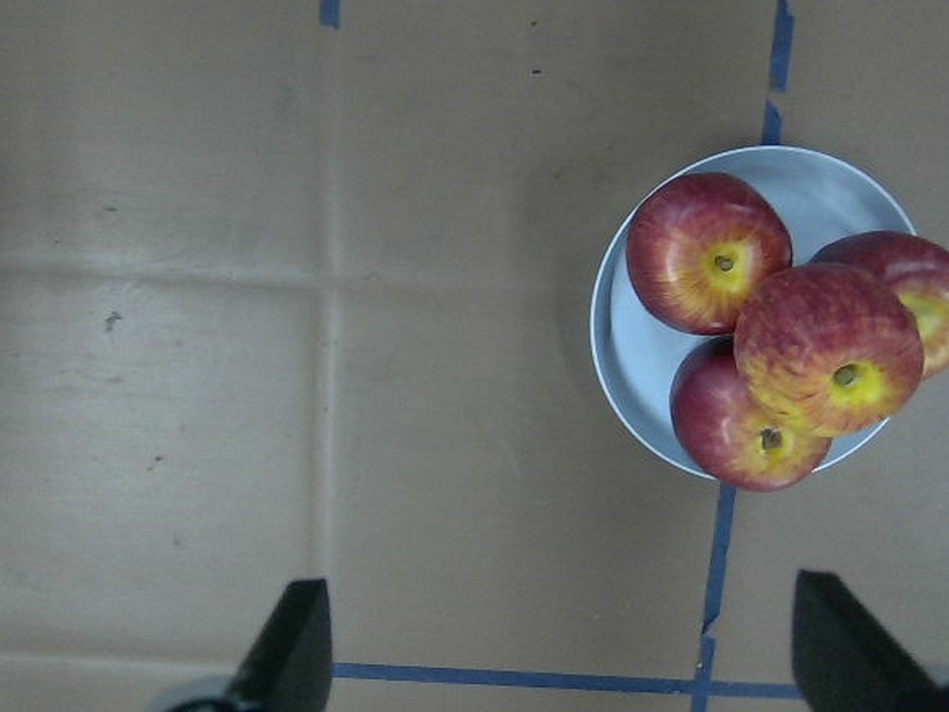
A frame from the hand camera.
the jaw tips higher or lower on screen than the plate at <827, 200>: lower
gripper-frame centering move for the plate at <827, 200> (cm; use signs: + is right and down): 16.1, -9.3
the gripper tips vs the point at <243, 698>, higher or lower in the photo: higher
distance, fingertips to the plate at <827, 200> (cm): 31.7
